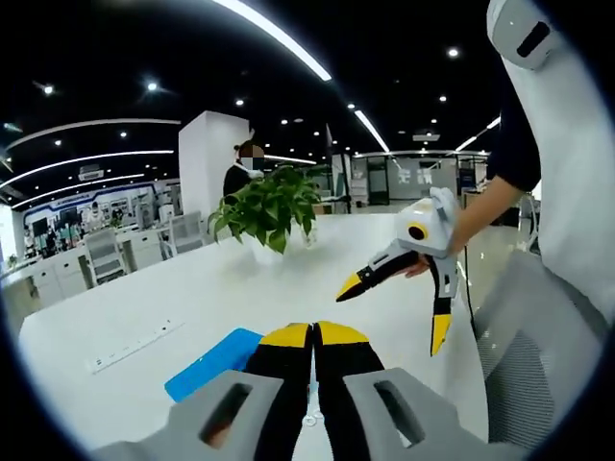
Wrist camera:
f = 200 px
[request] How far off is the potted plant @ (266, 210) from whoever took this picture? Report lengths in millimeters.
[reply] 580
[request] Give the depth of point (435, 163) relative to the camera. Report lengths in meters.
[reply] 4.720
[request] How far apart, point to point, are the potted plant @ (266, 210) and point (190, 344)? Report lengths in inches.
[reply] 16.2
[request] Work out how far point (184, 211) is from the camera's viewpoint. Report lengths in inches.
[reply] 128.5
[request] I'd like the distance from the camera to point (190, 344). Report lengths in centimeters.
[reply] 29.6
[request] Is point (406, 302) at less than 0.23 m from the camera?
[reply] no
